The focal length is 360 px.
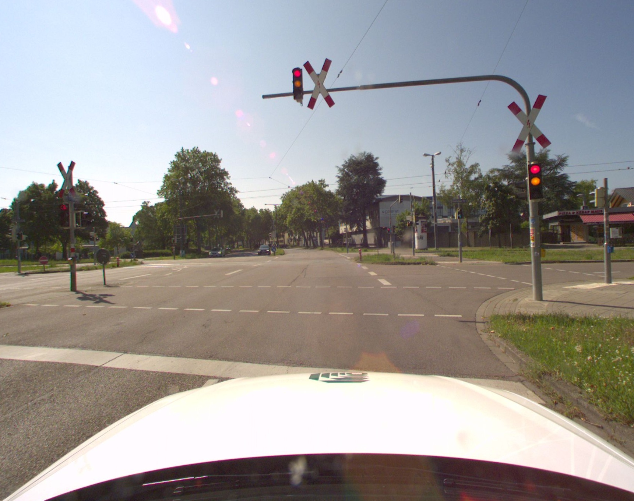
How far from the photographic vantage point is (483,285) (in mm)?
10924

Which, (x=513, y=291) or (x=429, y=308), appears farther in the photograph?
(x=513, y=291)

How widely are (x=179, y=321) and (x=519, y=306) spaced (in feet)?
22.9

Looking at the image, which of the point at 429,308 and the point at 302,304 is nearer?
the point at 429,308

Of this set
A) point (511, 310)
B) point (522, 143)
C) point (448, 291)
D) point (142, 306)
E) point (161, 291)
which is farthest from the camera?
point (161, 291)

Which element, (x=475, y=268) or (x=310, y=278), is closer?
(x=310, y=278)

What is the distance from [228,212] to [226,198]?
380 centimetres

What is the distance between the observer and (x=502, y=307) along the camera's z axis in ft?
24.5

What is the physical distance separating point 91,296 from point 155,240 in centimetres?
7451

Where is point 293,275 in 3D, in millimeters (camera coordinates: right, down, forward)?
(-981, 1076, 15927)

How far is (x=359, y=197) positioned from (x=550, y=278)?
54.7 metres

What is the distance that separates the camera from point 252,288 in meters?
11.9

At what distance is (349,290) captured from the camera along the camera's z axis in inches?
424

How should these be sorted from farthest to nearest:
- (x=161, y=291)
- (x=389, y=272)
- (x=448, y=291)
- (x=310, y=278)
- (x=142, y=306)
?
(x=389, y=272)
(x=310, y=278)
(x=161, y=291)
(x=448, y=291)
(x=142, y=306)

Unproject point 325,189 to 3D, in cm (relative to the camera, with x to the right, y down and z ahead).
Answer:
(164, -1076, 6379)

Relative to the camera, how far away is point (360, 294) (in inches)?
384

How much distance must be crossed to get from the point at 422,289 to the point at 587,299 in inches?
154

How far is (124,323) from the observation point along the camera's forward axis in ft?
23.4

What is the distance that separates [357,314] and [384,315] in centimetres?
59

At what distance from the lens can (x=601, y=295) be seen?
8386 mm

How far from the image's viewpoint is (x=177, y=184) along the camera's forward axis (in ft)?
173

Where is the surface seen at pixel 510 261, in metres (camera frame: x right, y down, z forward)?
(9.94, 0.57, 17.83)

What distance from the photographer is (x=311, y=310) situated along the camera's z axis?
788 cm
